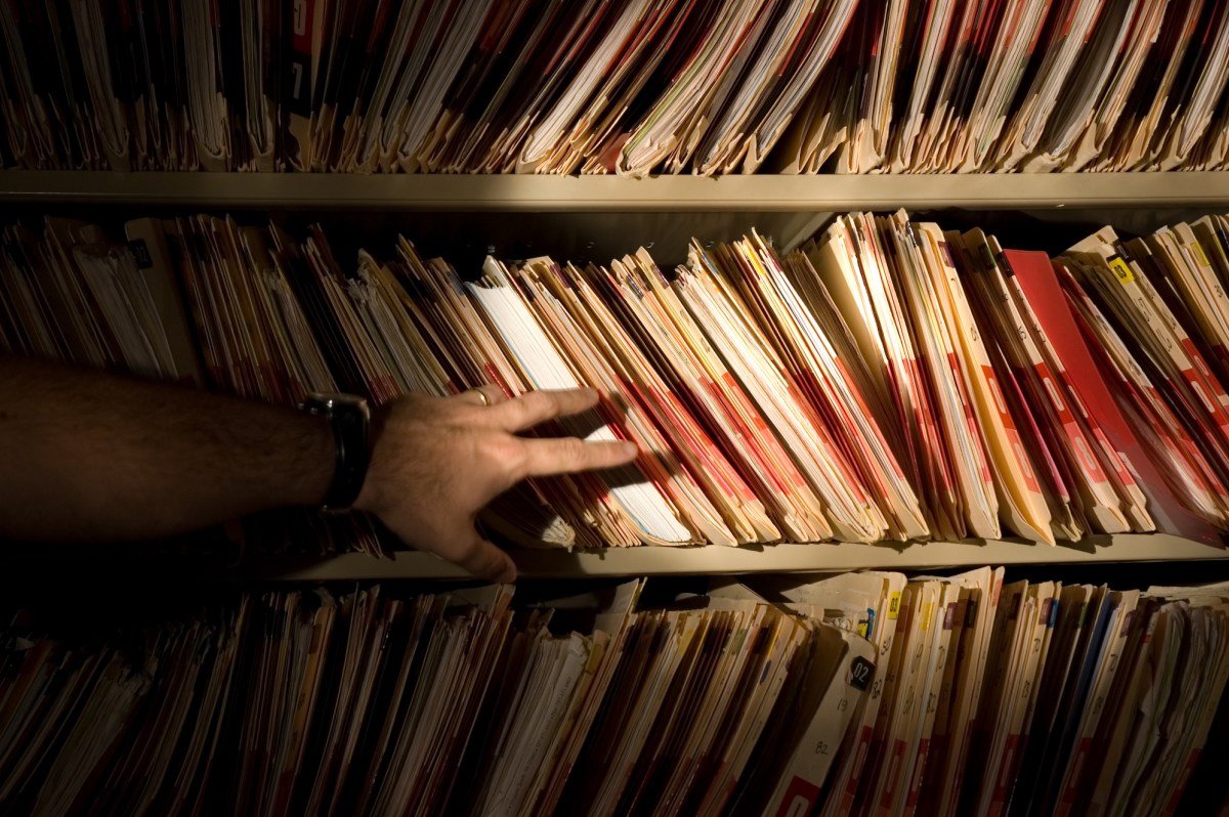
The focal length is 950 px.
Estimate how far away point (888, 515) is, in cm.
67.2
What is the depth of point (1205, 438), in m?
0.707
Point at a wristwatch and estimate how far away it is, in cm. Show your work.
Position in the image: (346, 443)
Opposite edges: (339, 394), (349, 506)
Size in pixels = √((349 - 339)² + (506 - 394)²) = 112 px
Actual size ≈ 7.0 cm
Depth = focal length × actual size / size in pixels = 950 × 7.0 / 112 = 59.4 cm
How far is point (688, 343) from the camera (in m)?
0.675
